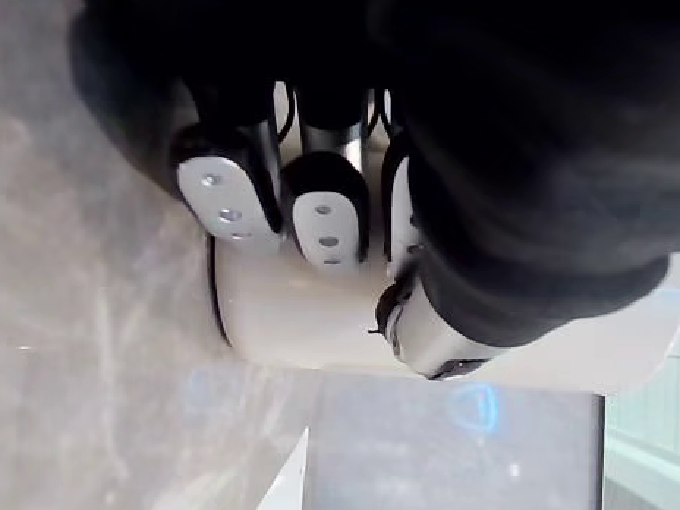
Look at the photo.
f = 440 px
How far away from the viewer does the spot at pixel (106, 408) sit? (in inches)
3.6
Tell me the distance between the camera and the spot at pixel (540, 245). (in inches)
2.6
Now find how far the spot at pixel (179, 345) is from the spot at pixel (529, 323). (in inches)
3.5
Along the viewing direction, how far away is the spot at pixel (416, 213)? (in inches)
3.0
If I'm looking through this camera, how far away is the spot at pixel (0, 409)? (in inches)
2.6
